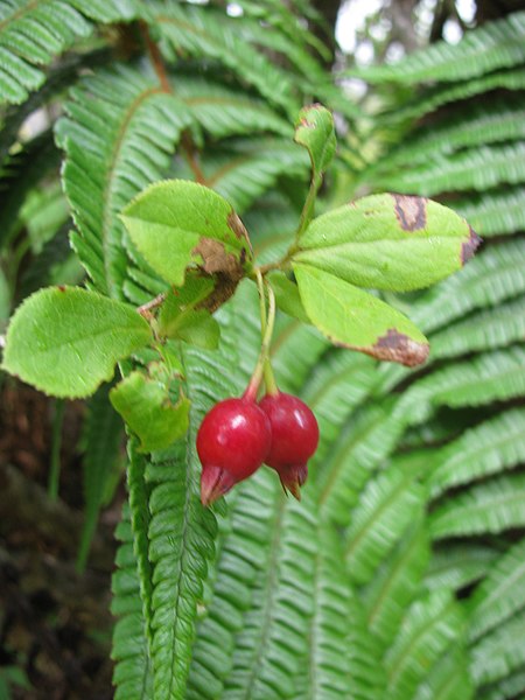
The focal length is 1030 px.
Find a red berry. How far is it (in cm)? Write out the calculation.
Location: (231, 446)
Opposite edges: (205, 504), (250, 400)
Size in the image = √((250 - 205)² + (504 - 400)²) = 113 px
Actual size ≈ 1.5 cm
Depth = focal length · actual size / size in the image = 1030 · 1.5 / 113 = 13.7 cm
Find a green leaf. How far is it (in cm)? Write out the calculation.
Location: (389, 243)
Opposite edges: (300, 243), (477, 240)
Size in the image = √((477 - 300)² + (243 - 240)²) = 177 px
Actual size ≈ 2.6 cm
Depth = focal length · actual size / size in the image = 1030 · 2.6 / 177 = 15.1 cm
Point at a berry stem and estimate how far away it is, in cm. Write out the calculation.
Location: (265, 344)
Opposite edges: (254, 400), (259, 272)
Size in the image = √((259 - 254)² + (400 - 272)²) = 128 px
Actual size ≈ 1.8 cm
Depth = focal length · actual size / size in the image = 1030 · 1.8 / 128 = 14.5 cm
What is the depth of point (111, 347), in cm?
14.5
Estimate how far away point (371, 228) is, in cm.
15.2
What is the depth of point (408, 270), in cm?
15.0
